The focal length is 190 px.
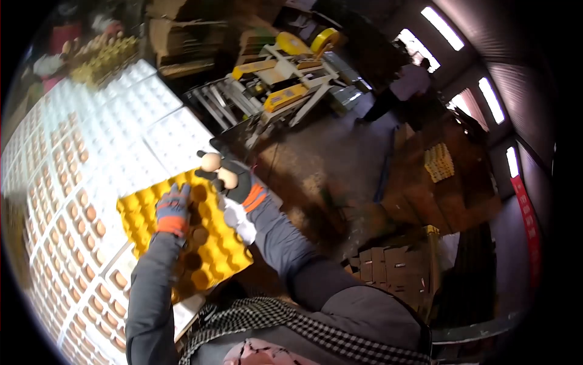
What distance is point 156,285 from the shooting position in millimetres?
222

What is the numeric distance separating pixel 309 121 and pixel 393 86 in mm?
1605

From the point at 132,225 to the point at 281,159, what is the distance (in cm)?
146.4

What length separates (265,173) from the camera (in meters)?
1.481

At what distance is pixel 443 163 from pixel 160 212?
230.9cm

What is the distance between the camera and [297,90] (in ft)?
3.480

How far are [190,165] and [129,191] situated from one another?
210 mm

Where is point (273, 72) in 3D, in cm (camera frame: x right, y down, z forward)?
(-5.6, -61.0, 97.5)

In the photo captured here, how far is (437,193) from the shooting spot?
148.6 centimetres

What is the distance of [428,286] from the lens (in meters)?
0.793

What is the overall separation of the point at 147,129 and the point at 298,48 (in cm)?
105.8

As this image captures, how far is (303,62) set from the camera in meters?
0.979

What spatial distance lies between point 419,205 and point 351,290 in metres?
1.913

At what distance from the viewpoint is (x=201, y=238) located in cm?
41.2

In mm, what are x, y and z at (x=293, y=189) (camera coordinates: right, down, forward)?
(89, 110, 1621)

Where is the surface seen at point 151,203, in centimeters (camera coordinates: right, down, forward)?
(-34.4, 7.2, 39.6)

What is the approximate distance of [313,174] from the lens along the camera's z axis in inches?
70.73

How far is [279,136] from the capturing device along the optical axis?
71.52 inches

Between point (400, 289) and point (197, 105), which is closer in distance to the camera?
point (197, 105)
